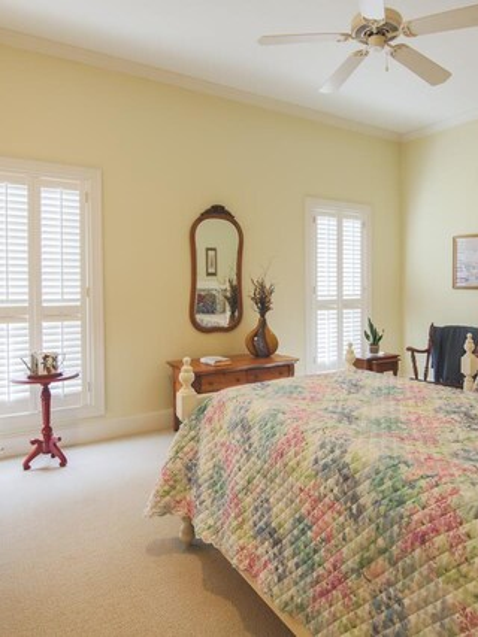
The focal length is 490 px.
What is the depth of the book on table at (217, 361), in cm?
415.2
